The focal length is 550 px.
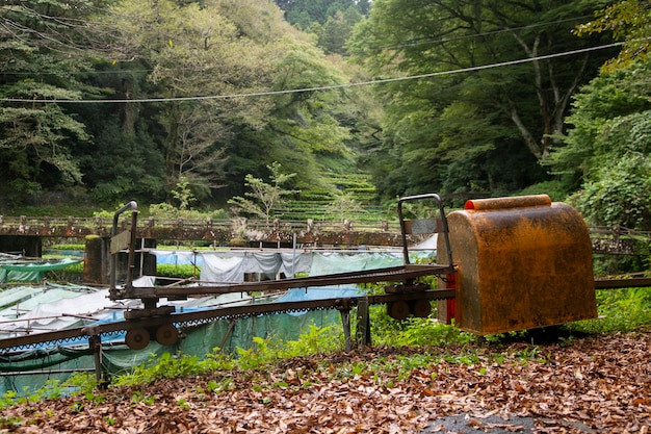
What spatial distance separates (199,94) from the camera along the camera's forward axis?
40.6 metres

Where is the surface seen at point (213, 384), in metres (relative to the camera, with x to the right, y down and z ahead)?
(-1.10, 1.65, 5.46)

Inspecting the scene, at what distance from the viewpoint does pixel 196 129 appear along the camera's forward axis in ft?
142

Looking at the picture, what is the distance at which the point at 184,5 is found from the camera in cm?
4512

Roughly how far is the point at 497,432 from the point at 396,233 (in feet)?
65.1

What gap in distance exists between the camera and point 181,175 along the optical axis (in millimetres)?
43250

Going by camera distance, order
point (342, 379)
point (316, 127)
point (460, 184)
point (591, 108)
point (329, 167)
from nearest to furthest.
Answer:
point (342, 379), point (591, 108), point (460, 184), point (316, 127), point (329, 167)

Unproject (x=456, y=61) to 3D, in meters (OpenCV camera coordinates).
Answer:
(7.50, -8.90, 31.75)

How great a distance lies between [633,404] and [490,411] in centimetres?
116

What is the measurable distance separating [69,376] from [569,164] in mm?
21757

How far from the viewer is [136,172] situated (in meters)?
43.4

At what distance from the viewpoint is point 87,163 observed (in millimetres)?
43594

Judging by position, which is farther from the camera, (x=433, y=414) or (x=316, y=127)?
(x=316, y=127)

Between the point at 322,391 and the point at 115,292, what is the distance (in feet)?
7.44

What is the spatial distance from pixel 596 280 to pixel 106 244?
81.2ft

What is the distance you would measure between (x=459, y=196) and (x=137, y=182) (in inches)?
974

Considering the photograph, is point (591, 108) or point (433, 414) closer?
point (433, 414)

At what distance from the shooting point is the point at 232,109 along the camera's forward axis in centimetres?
4181

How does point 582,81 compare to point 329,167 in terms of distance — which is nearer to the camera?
point 582,81

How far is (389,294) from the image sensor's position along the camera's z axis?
281 inches

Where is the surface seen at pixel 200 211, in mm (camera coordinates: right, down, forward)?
(-9789, -406, 43188)

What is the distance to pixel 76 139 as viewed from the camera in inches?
1722

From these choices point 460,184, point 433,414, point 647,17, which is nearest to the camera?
point 433,414
